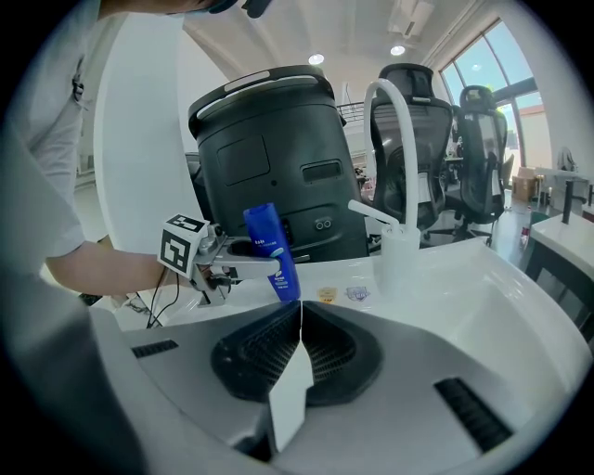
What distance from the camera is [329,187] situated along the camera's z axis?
41.0cm

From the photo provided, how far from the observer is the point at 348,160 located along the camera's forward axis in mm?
408

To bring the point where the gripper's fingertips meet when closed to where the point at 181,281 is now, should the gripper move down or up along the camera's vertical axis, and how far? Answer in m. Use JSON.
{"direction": "down", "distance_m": 0.029}

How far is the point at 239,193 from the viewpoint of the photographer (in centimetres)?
40.6

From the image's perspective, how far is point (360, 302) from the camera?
21.5cm

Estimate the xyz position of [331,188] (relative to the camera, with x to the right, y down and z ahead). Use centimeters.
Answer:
(9.5, -13.7, 41.1)

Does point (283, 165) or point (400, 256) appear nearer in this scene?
point (400, 256)

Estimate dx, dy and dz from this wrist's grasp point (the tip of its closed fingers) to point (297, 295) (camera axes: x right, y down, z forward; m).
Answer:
(0.002, 0.058, 0.133)

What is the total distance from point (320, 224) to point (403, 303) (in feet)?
1.011

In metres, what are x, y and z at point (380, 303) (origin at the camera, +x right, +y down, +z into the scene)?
(0.133, 0.118, 0.202)

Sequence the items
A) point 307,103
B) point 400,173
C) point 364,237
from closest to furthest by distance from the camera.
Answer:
point 307,103 < point 364,237 < point 400,173

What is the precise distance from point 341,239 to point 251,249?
0.310 m

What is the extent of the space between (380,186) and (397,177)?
0.105 meters

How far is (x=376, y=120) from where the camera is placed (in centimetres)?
47.2

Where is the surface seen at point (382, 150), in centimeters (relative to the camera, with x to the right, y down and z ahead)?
(39.5, -39.8, 55.9)

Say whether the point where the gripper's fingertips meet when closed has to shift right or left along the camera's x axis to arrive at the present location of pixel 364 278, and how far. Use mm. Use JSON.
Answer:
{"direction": "right", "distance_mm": 131}

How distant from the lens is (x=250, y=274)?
0.198 meters

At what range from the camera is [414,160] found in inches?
5.19

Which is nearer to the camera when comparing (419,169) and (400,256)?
(400,256)

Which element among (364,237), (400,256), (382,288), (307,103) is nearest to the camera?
(400,256)

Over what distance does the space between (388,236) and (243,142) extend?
0.436 m

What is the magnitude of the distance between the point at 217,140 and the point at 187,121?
0.129m

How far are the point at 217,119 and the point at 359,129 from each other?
595.0 centimetres

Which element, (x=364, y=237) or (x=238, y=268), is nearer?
(x=238, y=268)

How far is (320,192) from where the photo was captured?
0.411 metres

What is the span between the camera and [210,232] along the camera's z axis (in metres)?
0.213

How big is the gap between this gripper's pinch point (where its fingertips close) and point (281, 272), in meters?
0.115
